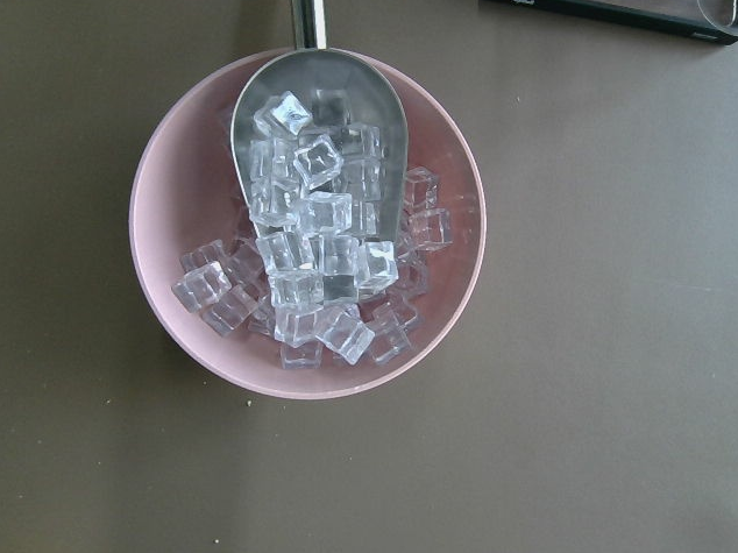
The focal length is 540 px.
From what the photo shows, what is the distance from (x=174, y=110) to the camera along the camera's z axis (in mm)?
298

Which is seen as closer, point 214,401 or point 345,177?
point 345,177

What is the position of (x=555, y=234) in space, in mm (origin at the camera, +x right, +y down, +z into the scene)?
(143, -32, 412)

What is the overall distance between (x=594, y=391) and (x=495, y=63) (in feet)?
0.862

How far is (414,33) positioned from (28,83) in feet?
0.937

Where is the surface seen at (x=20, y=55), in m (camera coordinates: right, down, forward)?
(-0.252, -0.160, 0.388)

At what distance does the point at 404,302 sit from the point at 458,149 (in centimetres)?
10.0

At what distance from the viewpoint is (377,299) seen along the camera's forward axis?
35.5 cm

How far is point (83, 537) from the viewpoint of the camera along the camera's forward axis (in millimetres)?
377

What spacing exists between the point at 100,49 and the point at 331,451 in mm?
338

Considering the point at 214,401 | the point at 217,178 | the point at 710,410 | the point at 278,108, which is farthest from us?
the point at 710,410

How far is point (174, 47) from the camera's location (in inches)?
15.60

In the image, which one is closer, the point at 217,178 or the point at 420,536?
the point at 217,178

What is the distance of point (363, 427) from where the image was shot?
1.295 feet

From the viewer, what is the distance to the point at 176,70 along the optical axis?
1.298 ft

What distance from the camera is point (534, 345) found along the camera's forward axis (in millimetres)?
407

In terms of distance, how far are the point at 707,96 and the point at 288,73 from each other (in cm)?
34.2

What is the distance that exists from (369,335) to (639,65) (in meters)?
0.315

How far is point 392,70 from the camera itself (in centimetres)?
30.7

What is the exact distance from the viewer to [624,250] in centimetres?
41.5

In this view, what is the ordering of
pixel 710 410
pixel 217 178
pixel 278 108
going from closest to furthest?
pixel 278 108, pixel 217 178, pixel 710 410

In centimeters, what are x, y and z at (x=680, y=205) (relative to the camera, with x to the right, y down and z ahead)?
(24.4, -5.6, 42.0)

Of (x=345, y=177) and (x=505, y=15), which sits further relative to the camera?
(x=505, y=15)
